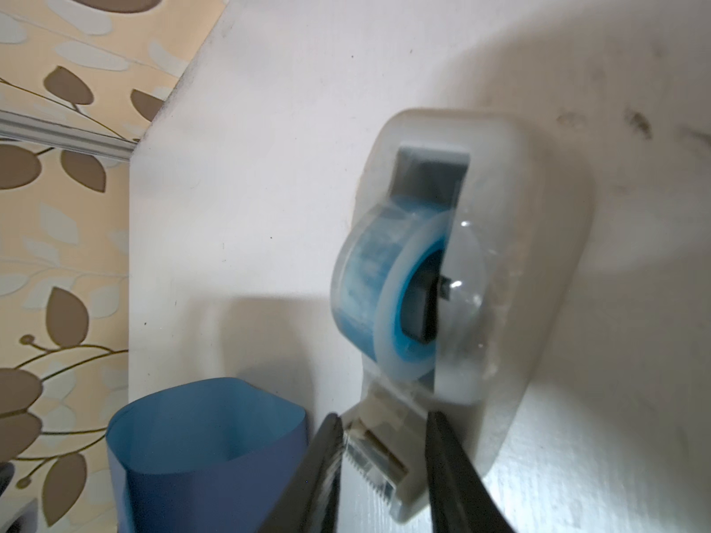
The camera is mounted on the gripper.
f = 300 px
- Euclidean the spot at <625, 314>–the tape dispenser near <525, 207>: 2.2 inches
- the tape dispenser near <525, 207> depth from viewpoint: 2.3 inches
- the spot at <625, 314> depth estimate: 3.2 inches
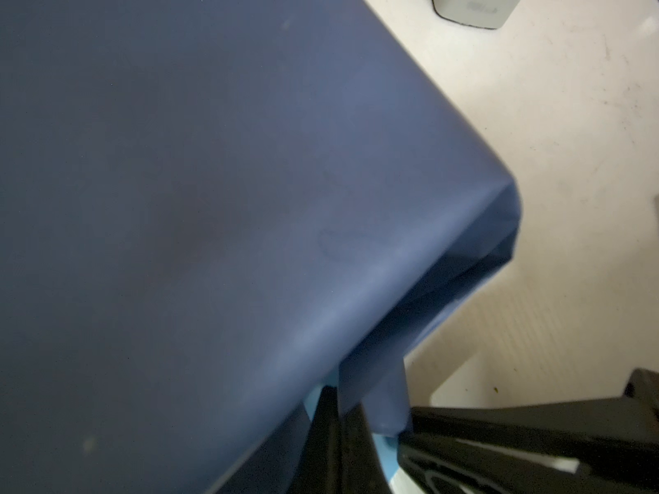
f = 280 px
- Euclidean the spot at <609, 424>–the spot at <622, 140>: 7.7 inches
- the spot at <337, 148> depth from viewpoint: 2.5 inches
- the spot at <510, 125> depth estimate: 6.6 inches
